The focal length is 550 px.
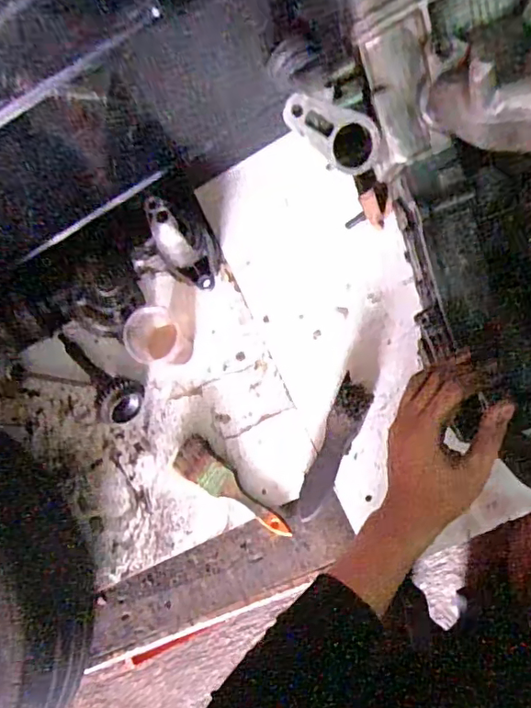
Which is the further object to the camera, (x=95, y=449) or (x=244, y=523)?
(x=95, y=449)

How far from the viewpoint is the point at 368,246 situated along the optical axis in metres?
0.75

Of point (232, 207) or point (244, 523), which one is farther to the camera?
point (232, 207)

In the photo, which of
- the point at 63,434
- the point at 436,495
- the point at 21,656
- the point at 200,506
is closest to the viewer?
the point at 436,495

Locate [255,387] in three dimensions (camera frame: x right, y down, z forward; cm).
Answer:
(-1.3, 4.9, 73.2)

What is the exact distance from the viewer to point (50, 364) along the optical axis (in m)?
0.77

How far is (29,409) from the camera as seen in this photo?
76.7 cm

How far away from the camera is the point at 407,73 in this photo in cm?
46.1

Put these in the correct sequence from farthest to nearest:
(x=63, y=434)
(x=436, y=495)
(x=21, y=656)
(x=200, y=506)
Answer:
1. (x=63, y=434)
2. (x=200, y=506)
3. (x=21, y=656)
4. (x=436, y=495)

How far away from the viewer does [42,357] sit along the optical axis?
30.32 inches

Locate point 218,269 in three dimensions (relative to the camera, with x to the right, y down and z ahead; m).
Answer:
(-0.061, -0.100, 0.767)

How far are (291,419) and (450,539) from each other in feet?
0.81

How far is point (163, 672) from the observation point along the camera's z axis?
1.31m

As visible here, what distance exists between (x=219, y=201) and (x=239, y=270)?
0.337 ft

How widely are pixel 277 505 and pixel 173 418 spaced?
18.4cm

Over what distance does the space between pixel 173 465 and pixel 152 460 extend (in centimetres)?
3.9

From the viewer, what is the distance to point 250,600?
0.68 meters

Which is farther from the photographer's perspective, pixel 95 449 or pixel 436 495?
pixel 95 449

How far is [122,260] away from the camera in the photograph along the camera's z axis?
76.7 centimetres

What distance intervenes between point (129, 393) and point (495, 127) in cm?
51.1

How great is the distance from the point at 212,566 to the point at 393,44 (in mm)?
572

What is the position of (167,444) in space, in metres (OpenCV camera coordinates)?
(-0.131, 0.126, 0.732)

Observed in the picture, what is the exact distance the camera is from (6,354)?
0.76 metres
